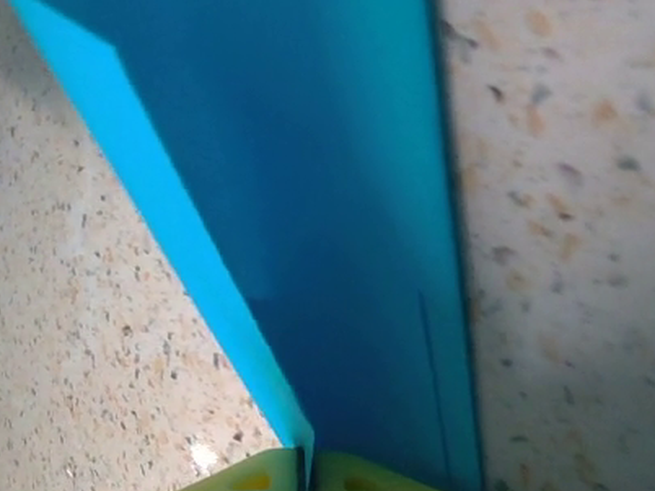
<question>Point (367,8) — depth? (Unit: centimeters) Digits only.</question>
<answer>8.2</answer>
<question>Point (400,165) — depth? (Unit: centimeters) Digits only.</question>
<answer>8.2</answer>
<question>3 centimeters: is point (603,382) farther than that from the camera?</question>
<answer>Yes</answer>
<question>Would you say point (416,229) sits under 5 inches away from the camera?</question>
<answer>Yes</answer>
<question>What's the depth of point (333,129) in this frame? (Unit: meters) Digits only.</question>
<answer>0.085</answer>
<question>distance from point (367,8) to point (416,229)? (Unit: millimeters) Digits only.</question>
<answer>29</answer>
